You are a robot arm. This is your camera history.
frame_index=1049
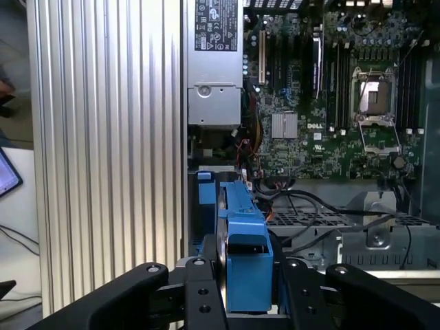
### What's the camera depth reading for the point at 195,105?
325 mm

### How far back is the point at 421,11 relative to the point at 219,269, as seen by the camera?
327 mm

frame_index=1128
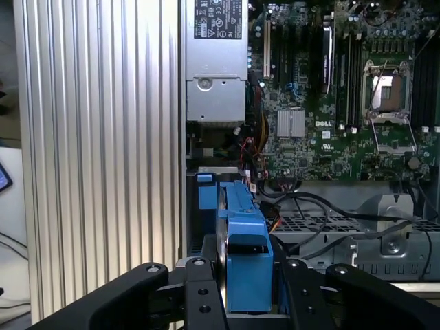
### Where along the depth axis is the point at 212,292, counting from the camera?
93 mm

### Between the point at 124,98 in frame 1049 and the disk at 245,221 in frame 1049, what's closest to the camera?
the disk at 245,221 in frame 1049

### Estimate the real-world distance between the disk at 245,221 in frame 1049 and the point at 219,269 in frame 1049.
26 mm

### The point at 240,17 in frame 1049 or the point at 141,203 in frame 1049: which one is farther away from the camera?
the point at 141,203 in frame 1049

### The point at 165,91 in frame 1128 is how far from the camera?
449 mm

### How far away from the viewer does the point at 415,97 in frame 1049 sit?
469 mm

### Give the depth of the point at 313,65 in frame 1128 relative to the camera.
431 mm

